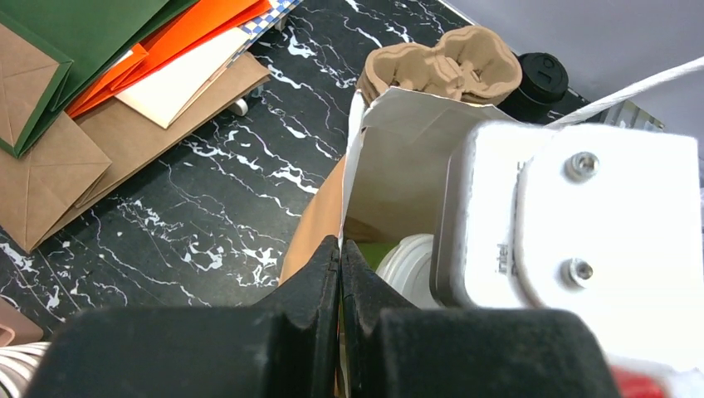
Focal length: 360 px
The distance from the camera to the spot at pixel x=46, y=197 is 13 inches.
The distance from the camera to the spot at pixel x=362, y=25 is 21 inches.
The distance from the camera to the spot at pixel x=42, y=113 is 13 inches.
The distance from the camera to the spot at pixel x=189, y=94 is 15 inches.
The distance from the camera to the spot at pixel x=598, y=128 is 3 inches.
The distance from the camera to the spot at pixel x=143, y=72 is 15 inches.
